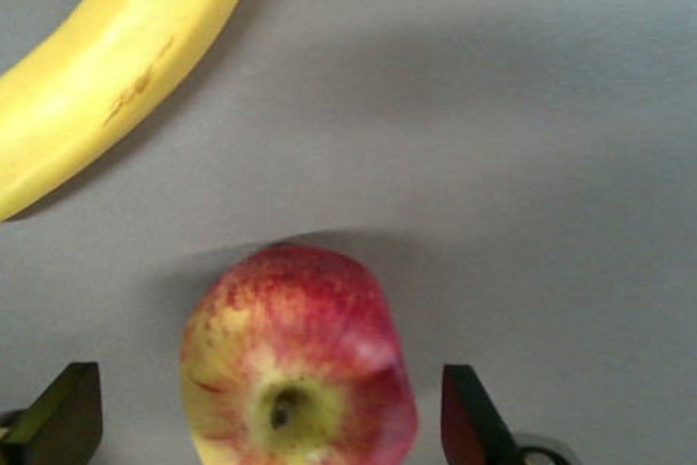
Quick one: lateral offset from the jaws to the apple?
Should be 0.8 cm to the right.
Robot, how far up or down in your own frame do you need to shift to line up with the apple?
Nudge it 1.2 cm up.
